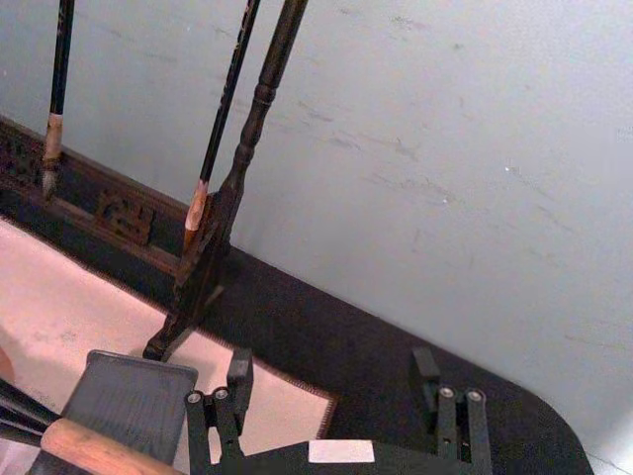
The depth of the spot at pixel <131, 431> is 0.202 m.
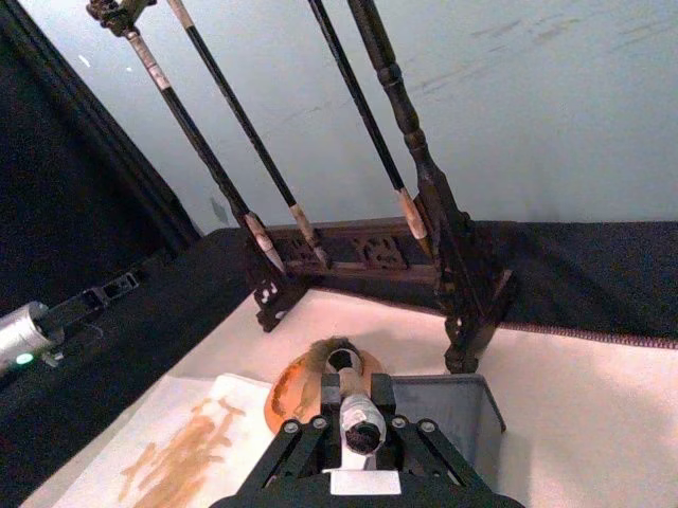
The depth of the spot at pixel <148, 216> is 1.077 m.
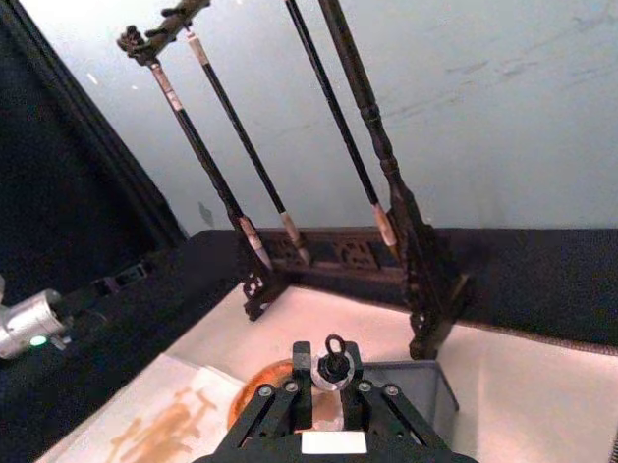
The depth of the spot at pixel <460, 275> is 0.371 m.
